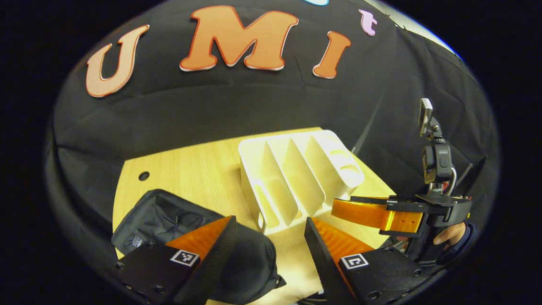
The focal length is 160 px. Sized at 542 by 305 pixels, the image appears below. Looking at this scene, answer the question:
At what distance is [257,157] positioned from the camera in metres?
0.47

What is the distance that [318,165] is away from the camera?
47.5 centimetres

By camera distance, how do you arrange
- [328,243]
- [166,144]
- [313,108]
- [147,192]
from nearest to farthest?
[328,243], [147,192], [166,144], [313,108]

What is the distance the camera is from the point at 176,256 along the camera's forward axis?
0.05 m

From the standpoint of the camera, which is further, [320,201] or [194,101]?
[194,101]

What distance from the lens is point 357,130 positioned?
1.05m

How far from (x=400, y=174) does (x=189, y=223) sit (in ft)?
4.30

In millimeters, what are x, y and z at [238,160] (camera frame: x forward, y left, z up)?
(606, 130, -38)

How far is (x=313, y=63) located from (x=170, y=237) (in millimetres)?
835

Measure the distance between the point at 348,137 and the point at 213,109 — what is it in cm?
100.7

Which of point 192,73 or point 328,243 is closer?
point 328,243

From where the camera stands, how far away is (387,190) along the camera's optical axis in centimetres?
53.9

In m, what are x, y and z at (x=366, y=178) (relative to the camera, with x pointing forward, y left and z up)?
(0.599, -0.444, -0.129)

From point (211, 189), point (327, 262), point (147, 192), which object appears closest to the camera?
point (327, 262)

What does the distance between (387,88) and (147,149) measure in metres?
1.48

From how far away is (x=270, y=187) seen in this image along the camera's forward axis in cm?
47.7

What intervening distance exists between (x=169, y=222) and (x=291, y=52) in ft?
2.48

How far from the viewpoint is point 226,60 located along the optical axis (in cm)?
40.9

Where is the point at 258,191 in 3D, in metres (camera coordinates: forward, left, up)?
(0.487, 0.042, -0.147)

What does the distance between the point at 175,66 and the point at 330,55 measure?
61.8cm

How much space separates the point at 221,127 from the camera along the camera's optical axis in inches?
25.17

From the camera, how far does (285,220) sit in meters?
0.40

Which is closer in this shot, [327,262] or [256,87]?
[327,262]
